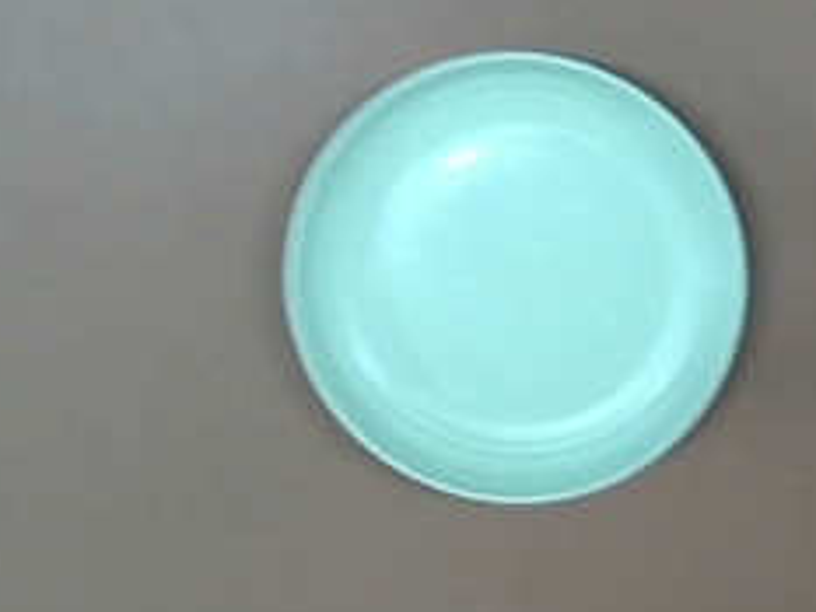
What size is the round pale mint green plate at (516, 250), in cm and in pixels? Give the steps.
Real span ≈ 20.2 cm
Opposite edges: (285, 278), (747, 278)
Span in the image = 747 − 285 = 462 px
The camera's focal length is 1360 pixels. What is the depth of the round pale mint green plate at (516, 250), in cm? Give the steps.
Distance = focal length × real span / span in the image = 1360 × 20.2 / 462 = 59.5 cm
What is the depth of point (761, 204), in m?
0.61
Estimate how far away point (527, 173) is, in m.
0.61
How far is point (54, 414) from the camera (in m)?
0.63
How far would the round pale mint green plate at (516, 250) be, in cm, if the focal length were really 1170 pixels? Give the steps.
Distance = focal length × real span / span in the image = 1170 × 20.2 / 462 = 51.2 cm
